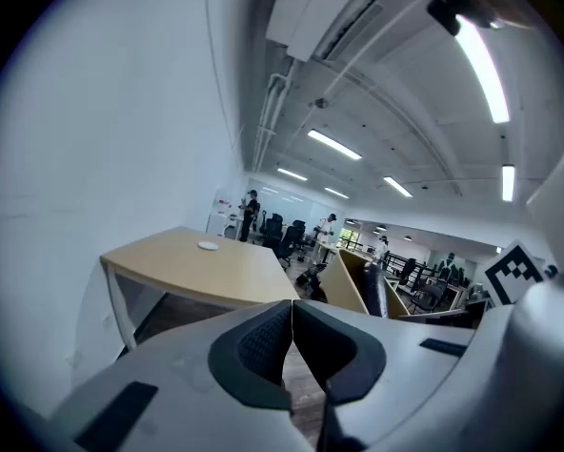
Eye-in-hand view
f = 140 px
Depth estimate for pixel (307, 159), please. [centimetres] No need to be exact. 514
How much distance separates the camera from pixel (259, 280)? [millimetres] 751
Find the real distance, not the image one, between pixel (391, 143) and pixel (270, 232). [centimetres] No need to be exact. 342
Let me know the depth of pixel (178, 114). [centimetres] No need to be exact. 67
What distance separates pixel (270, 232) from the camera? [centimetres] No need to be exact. 283
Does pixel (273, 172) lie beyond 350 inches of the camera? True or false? false
